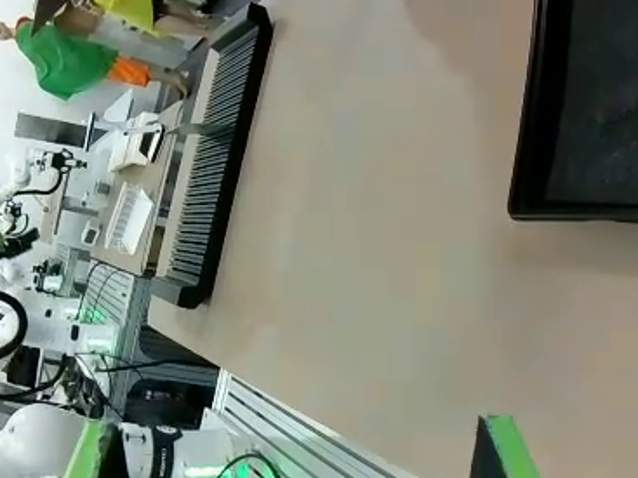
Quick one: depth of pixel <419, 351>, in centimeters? 49.1
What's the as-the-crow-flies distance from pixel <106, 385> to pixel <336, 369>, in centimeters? 167.7
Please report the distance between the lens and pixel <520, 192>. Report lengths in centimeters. 39.6
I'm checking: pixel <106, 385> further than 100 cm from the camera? Yes
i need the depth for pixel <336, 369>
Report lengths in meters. 0.590
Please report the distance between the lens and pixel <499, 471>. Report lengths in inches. 4.5
